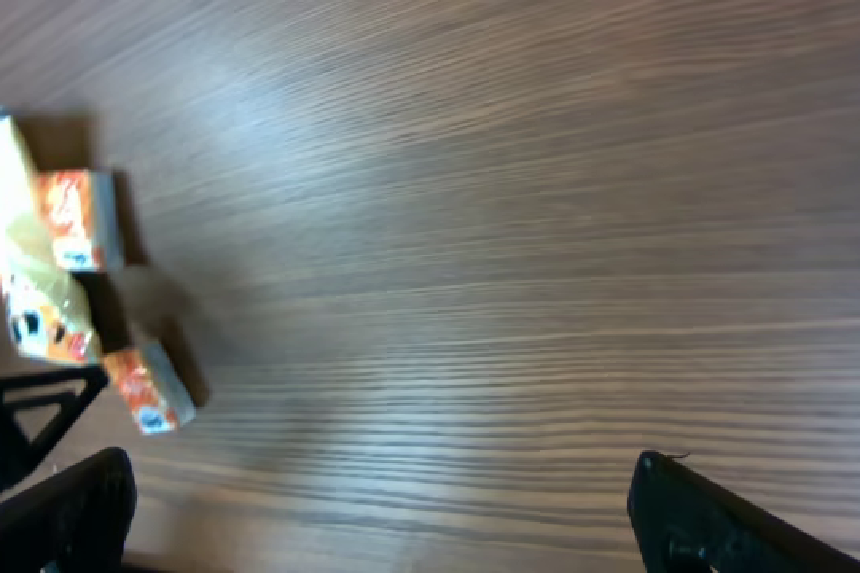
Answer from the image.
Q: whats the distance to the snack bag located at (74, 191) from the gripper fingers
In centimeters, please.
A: 36.8cm
